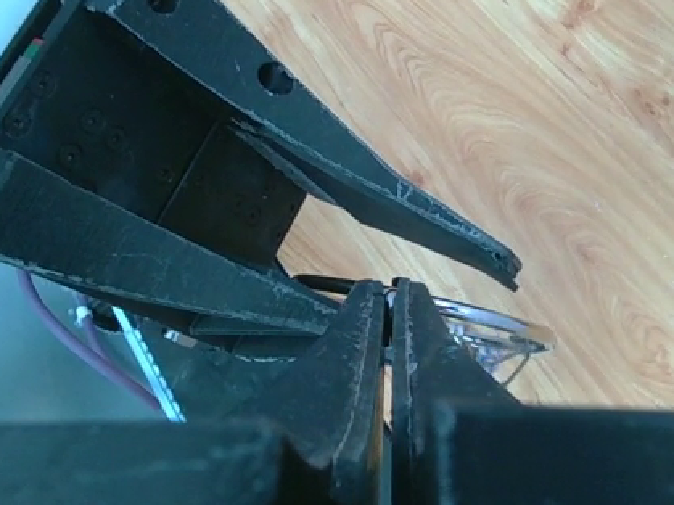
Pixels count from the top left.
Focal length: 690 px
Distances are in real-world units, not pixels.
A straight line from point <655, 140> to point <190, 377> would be 36.5 centimetres long.
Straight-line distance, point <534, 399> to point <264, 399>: 38.1 centimetres.
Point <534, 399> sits 43.5 centimetres from the camera.
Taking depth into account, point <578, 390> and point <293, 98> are 32.7 centimetres apart.
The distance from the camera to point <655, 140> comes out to 43.9 centimetres.
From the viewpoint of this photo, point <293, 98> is 17.0 centimetres away.
